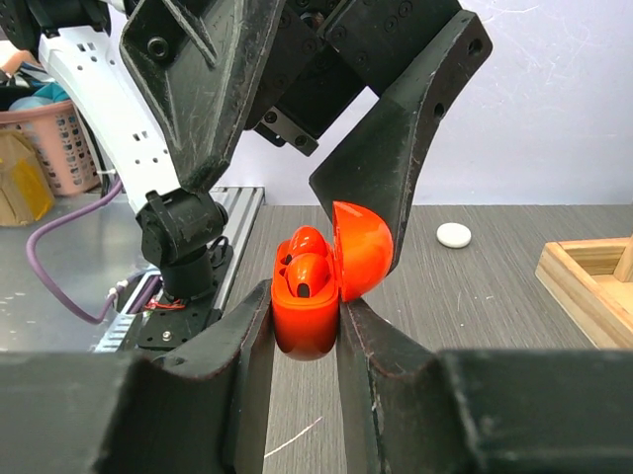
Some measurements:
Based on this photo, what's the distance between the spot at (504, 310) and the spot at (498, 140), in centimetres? 34.4 centimetres
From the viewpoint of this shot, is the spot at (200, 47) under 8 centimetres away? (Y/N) N
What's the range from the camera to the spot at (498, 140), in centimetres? 67.2 centimetres
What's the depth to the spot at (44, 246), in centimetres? 62.1 centimetres
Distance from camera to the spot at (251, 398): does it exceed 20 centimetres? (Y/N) N
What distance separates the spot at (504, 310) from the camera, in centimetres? 46.5 centimetres
